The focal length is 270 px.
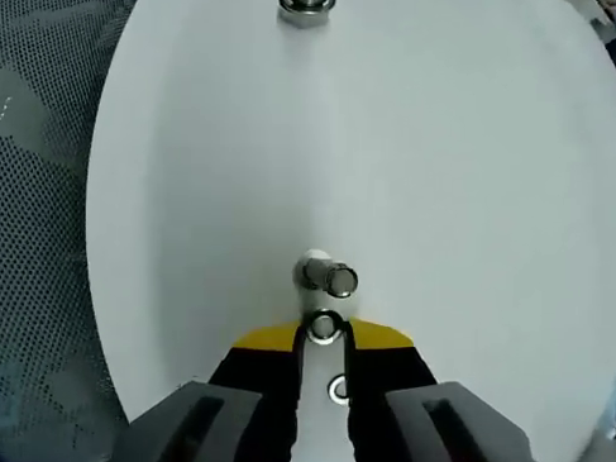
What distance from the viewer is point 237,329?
0.128 m

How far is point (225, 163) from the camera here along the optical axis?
13.3cm

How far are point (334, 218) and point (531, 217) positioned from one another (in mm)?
163

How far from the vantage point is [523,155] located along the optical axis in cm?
16.0

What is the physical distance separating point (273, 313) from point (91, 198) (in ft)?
0.418

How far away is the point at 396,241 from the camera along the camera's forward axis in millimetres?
141

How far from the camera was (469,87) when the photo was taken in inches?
6.19

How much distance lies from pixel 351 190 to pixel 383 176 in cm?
2.1

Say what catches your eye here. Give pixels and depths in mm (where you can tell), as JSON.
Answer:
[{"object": "short bolt", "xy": [326, 277]}, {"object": "small steel washer", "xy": [324, 327], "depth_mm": 130}, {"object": "grey mesh chair", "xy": [1, 180]}]

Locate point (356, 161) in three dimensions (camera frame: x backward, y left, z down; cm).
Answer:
(-14.1, -2.6, -3.8)

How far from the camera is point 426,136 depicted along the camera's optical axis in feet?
0.486

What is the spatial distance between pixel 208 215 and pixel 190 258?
0.024m

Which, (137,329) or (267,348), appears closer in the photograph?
(267,348)

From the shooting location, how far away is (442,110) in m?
0.151

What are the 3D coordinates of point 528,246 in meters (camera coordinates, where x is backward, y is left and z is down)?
(-0.154, -0.167, 0.017)

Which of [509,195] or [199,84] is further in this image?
[509,195]

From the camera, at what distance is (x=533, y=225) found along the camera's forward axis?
15.6 cm

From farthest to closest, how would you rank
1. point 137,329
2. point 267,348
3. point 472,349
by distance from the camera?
point 472,349
point 137,329
point 267,348
